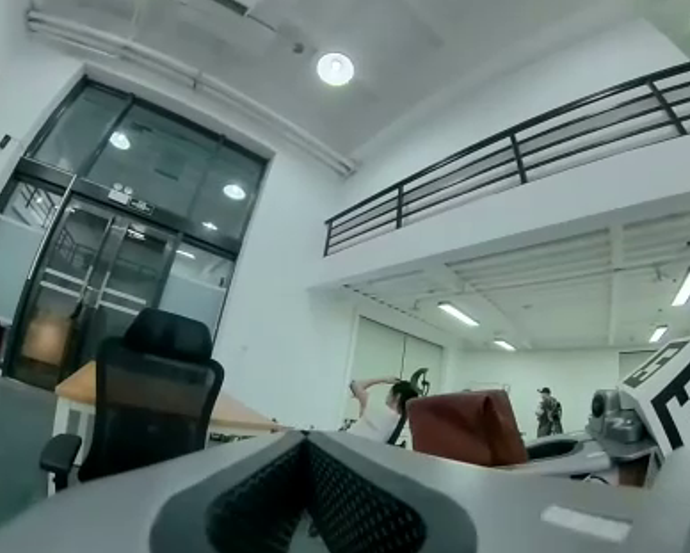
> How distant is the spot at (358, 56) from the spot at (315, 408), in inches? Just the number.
203.6
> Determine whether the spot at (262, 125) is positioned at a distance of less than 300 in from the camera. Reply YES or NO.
YES
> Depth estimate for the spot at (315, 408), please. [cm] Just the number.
389.2
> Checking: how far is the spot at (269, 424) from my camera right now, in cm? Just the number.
114.5
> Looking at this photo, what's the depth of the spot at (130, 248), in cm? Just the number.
285.1
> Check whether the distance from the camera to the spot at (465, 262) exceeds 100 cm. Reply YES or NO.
YES
